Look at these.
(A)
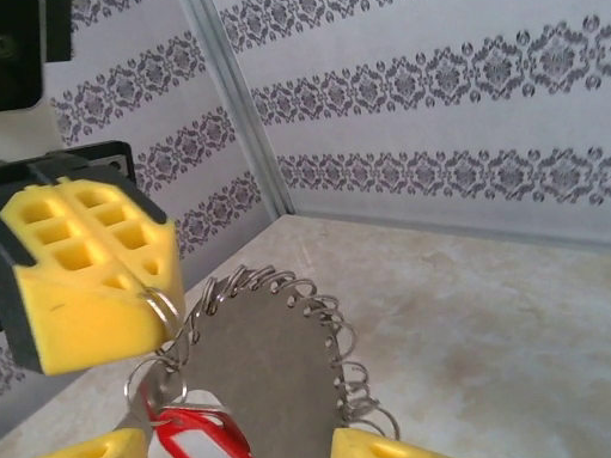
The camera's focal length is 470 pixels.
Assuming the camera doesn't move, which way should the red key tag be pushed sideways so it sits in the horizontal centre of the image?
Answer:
Right
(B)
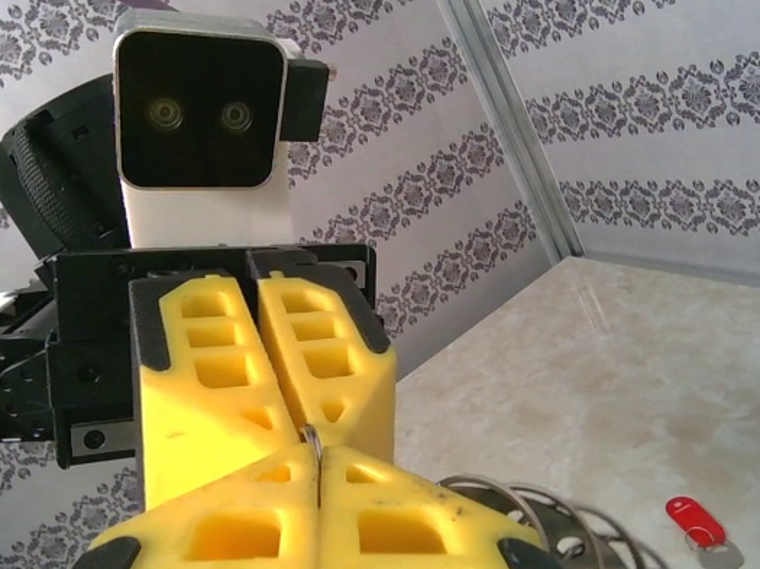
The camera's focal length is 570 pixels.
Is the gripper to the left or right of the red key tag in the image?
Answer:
Left
